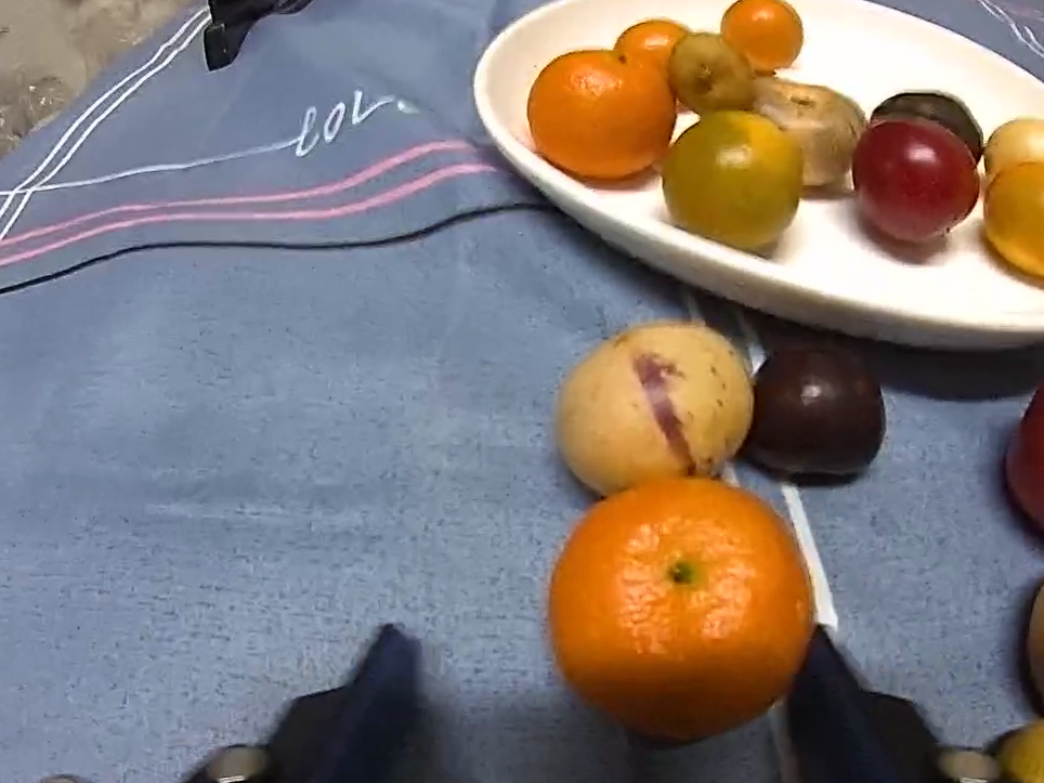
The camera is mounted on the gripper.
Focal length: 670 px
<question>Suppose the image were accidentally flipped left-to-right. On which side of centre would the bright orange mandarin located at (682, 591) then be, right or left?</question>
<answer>Left</answer>
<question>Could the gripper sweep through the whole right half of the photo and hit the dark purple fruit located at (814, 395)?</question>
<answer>Yes</answer>
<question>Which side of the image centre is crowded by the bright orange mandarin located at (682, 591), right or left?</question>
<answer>Right</answer>
